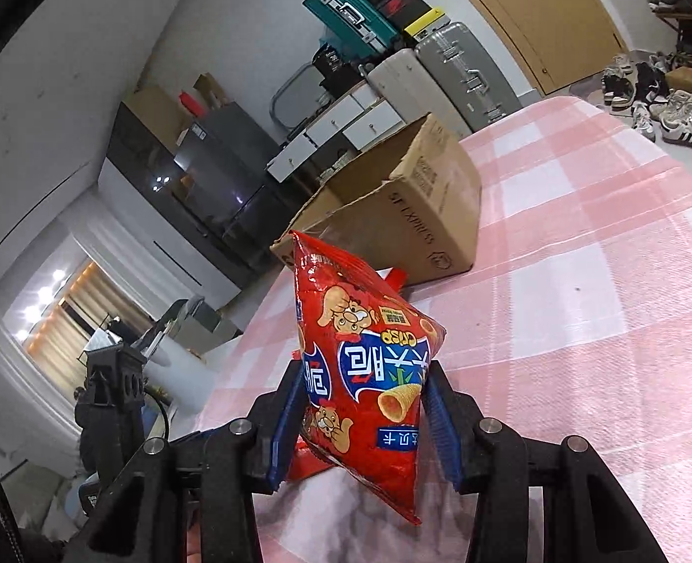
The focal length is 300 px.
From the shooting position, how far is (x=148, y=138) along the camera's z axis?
2.409 m

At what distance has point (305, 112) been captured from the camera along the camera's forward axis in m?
2.264

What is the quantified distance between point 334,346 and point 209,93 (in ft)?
10.309

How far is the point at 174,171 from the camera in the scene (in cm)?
264.9

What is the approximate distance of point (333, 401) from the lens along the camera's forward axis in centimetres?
10.2

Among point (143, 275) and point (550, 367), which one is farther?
point (143, 275)

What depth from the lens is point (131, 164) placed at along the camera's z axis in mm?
2709

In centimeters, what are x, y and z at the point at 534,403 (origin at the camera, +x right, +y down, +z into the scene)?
(10.4, 6.7, 13.5)

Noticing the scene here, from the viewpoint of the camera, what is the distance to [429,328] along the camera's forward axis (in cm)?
11.7

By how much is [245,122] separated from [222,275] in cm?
186.6

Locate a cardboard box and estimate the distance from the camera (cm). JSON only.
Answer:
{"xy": [414, 215], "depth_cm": 23.4}

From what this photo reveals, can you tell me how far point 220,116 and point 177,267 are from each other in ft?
7.047

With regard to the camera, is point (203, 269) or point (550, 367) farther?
point (203, 269)

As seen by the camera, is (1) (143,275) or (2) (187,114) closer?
(2) (187,114)

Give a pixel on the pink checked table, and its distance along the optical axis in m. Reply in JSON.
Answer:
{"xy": [597, 348], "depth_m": 0.124}

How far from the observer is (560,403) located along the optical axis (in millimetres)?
122

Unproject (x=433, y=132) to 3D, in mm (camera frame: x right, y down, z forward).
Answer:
(90, -159, 285)

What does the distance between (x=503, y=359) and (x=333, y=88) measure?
2.146 metres

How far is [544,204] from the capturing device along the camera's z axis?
0.773ft
